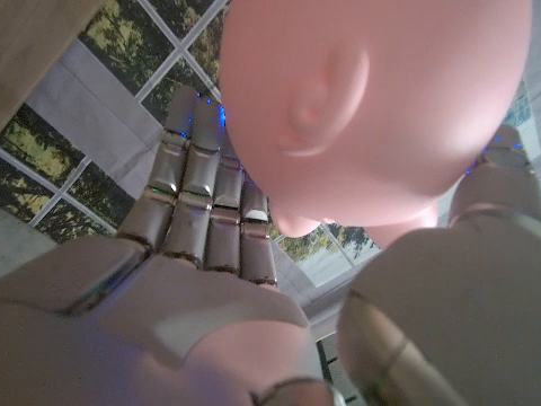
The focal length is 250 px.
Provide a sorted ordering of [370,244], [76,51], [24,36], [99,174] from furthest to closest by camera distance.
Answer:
[370,244] > [99,174] > [76,51] > [24,36]

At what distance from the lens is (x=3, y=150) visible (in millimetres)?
465

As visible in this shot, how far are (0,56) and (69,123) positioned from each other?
0.17 meters

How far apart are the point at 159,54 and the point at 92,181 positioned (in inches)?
10.57

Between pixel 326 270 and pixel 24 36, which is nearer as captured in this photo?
pixel 24 36

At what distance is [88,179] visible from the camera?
502mm

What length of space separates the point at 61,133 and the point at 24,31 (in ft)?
0.68

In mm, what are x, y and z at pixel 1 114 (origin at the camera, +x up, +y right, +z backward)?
(127, -419, -390)

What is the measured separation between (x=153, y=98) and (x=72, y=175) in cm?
23.0

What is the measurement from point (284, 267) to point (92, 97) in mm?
526

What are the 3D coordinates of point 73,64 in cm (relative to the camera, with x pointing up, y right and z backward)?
(20.6, -31.9, -41.0)

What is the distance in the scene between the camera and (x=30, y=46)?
1.059 ft

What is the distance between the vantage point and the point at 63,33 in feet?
1.16

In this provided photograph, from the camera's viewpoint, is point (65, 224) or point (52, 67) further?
point (65, 224)

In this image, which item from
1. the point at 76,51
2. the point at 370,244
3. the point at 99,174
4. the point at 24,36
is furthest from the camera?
the point at 370,244

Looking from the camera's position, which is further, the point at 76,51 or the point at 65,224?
the point at 65,224

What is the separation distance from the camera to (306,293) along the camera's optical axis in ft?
2.35

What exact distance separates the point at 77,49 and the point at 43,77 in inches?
2.72

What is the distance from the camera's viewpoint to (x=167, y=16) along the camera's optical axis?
1.301ft

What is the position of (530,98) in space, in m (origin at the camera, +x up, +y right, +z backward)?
(0.181, 0.490, -0.492)

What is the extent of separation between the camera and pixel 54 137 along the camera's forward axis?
46.2cm

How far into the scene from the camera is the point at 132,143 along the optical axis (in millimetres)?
474

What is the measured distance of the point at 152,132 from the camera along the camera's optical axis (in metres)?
0.47
